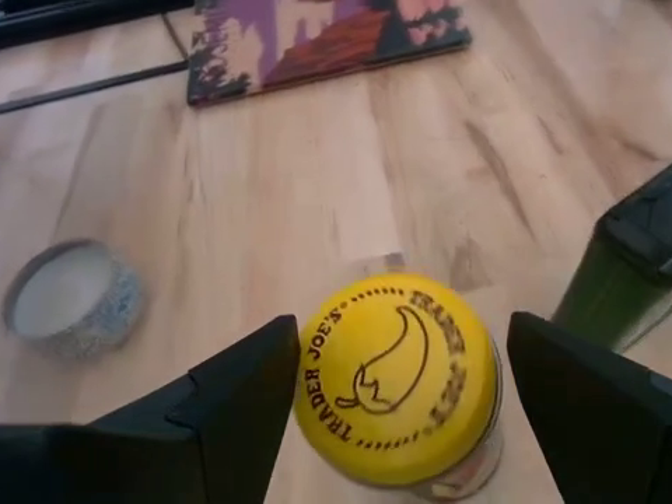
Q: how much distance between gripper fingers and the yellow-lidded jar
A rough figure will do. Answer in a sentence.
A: The distance separating the yellow-lidded jar from the fingertips is 15 mm.
